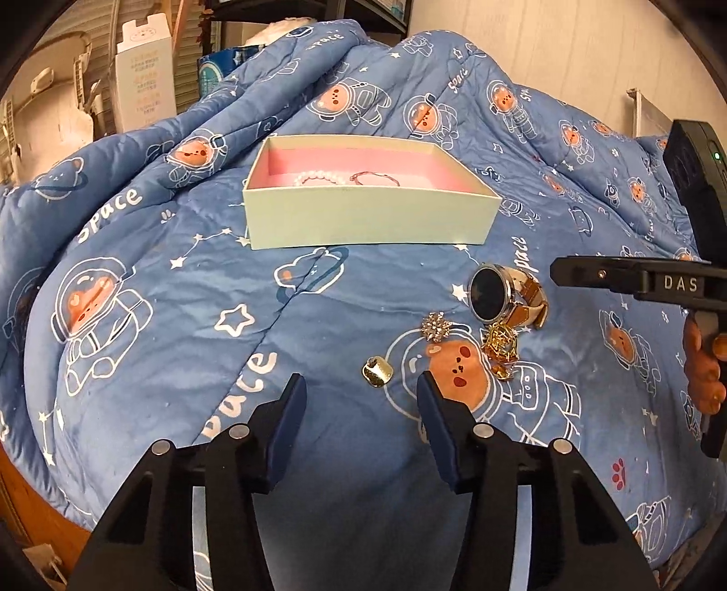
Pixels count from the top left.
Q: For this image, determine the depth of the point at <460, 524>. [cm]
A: The point at <460, 524> sits about 8.3 cm away.
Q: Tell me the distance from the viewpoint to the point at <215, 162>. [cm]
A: The camera is 25.1 cm from the point at <215, 162>.
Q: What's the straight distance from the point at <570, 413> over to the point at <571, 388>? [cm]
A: About 2.1 cm apart.
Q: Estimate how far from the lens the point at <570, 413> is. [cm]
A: 12.1 cm.
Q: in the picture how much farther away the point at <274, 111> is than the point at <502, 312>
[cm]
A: About 11.9 cm.
